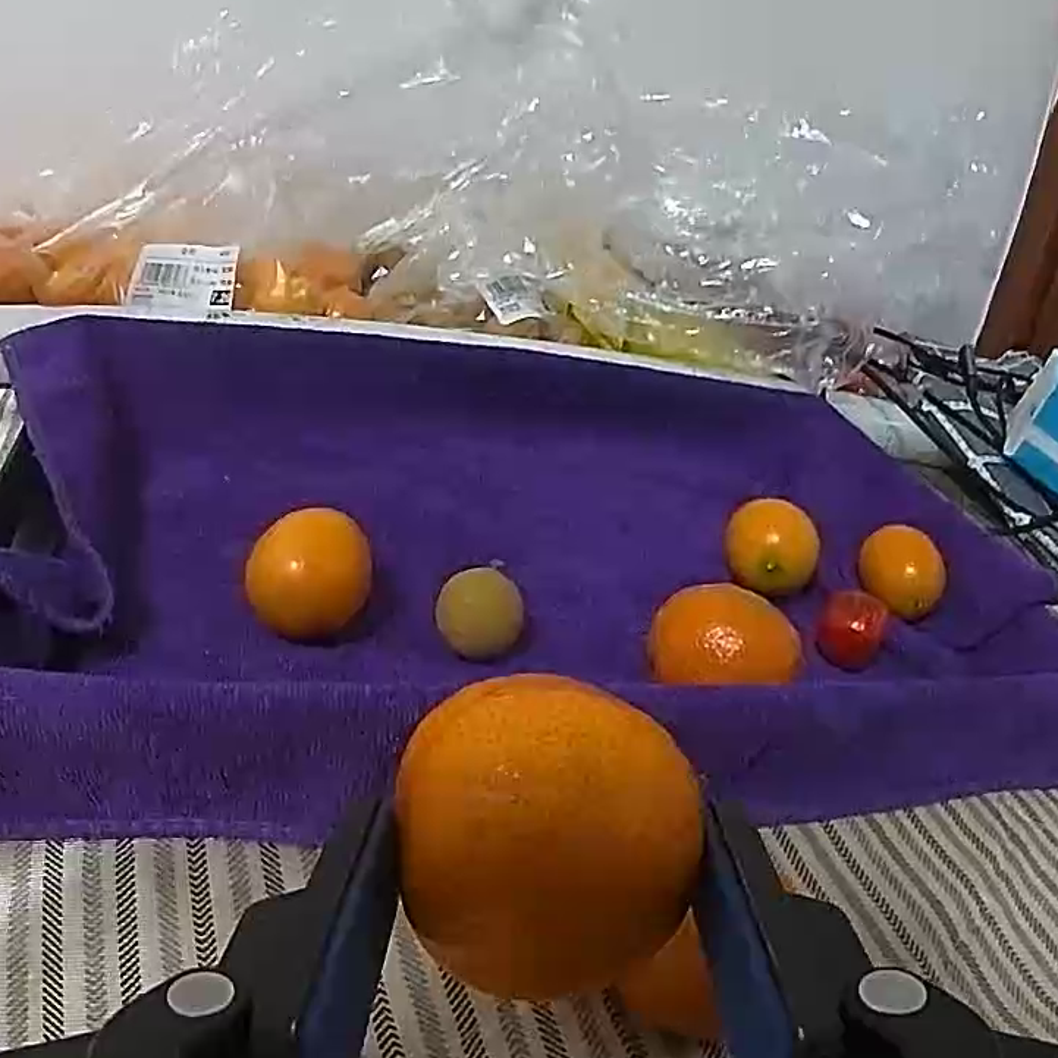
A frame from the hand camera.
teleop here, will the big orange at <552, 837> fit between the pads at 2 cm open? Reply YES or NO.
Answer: NO.
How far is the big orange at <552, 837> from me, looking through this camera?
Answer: It's roughly 10.3 cm from the lens.
